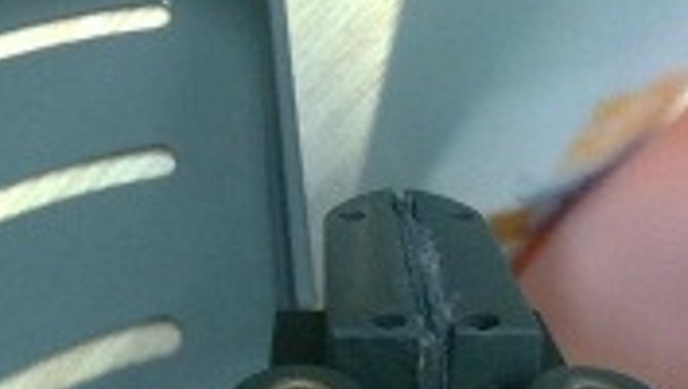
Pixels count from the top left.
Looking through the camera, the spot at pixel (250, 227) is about 7.1 inches away.
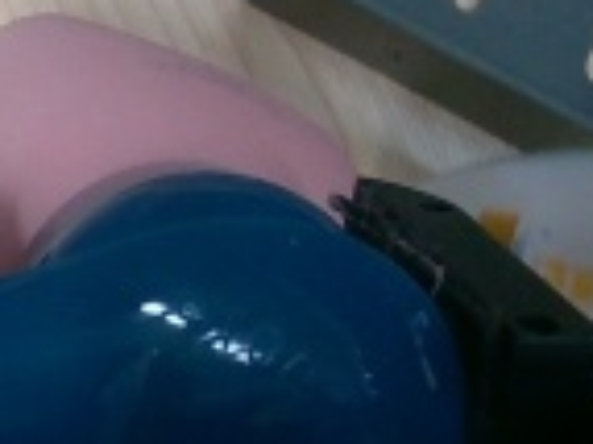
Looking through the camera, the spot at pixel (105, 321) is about 2.8 inches away.
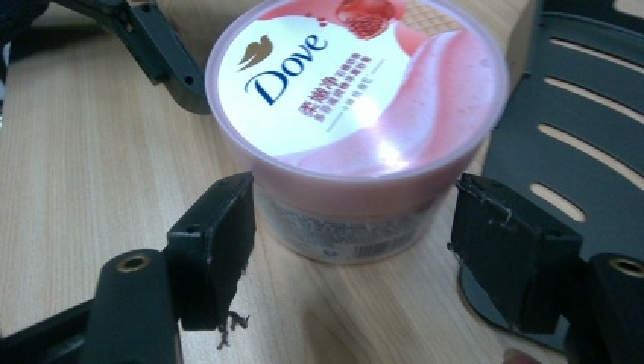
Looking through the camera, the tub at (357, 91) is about 4.0 inches away.
